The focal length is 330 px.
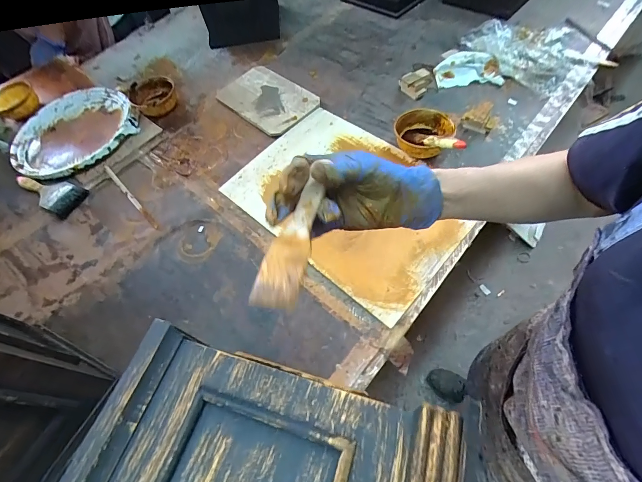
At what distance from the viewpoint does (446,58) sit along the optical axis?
0.706 m

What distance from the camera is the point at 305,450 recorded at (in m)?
0.256

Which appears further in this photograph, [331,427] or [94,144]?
[94,144]

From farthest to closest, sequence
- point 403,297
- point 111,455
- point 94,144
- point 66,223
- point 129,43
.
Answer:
point 129,43, point 94,144, point 66,223, point 403,297, point 111,455

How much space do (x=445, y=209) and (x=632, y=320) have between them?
0.155 m

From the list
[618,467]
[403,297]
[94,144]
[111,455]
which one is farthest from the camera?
[94,144]

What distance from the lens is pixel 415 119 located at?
0.646 metres

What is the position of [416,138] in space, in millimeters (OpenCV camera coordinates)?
(186, -198, 622)

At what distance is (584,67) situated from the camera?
0.688m

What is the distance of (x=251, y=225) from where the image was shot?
0.629 m

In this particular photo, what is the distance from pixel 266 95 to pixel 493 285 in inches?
41.07

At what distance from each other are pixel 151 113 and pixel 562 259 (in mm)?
1429

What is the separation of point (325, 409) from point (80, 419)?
0.361m

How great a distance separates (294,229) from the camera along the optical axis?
234 millimetres

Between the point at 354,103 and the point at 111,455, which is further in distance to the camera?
the point at 354,103

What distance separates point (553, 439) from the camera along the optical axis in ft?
0.901

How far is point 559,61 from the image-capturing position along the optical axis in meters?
0.687

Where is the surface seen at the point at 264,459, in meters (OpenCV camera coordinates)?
(-0.044, 0.171, 0.258)

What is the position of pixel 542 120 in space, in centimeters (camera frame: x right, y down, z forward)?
(45.5, -24.7, 65.2)

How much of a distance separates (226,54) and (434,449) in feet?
3.388

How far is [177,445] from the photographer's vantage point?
0.875 ft

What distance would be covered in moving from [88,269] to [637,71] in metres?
2.208

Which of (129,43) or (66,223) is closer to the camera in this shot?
(66,223)
